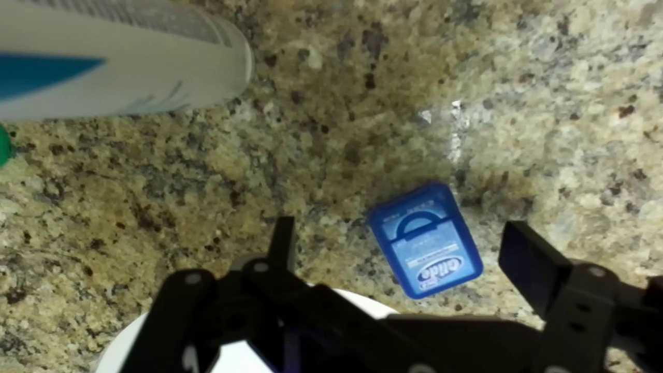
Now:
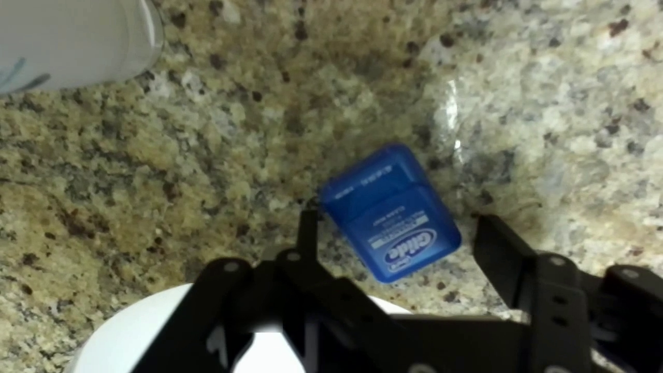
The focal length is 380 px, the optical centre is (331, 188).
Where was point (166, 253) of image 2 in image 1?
[221, 252]
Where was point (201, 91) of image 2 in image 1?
[278, 119]
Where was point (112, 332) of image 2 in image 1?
hidden
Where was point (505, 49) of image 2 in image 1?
[534, 117]
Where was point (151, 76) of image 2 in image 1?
[238, 102]
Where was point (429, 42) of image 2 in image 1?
[473, 103]
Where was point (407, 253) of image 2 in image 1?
[437, 274]
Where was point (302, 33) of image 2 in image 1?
[370, 84]
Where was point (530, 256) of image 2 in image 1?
on the gripper
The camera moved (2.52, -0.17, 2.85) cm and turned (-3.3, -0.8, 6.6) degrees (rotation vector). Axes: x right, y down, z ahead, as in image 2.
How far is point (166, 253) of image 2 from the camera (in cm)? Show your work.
Match in image 1: (221, 252)
Lens distortion: small
Without the rotation = (221, 252) rotated by (3.3, 0.8, -6.6) degrees = (234, 241)
Parallax in x = 234 − 166 = 68 px
Pixels from centre = 234 − 331 = -97 px
Depth = (focal length × move right − pixels from centre × move ahead) ÷ parallax = (380 × 2.52 − (-97) × 2.85) ÷ 68 = (957.6 − (-276.45)) ÷ 68 = 1234.05 ÷ 68 = 18.1 cm
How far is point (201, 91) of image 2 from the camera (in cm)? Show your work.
Match in image 1: (278, 119)
Lens distortion: small
Without the rotation = (278, 119) rotated by (3.3, 0.8, -6.6) degrees = (274, 103)
Parallax in x = 274 − 201 = 73 px
Pixels from centre = 274 − 331 = -57 px
Depth = (focal length × move right − pixels from centre × move ahead) ÷ parallax = (380 × 2.52 − (-57) × 2.85) ÷ 73 = (957.6 − (-162.45)) ÷ 73 = 1120.05 ÷ 73 = 15.3 cm
